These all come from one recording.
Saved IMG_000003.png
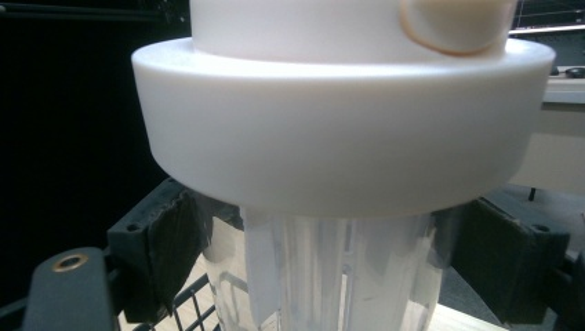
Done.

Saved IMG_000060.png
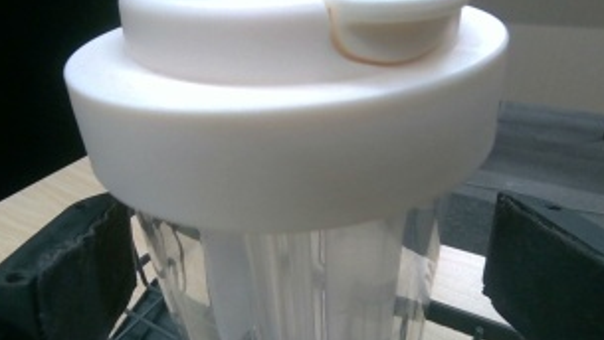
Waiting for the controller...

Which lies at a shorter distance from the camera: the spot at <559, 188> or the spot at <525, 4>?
spot at <525, 4>
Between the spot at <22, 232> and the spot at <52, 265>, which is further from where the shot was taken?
spot at <22, 232>
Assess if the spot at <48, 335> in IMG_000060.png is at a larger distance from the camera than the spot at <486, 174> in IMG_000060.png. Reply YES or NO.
NO
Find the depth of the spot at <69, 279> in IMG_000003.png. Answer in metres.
0.056
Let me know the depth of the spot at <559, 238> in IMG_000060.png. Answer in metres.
0.077
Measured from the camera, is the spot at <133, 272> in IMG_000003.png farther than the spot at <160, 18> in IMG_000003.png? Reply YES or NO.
NO
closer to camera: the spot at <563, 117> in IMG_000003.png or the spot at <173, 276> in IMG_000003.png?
spot at <173, 276> in IMG_000003.png
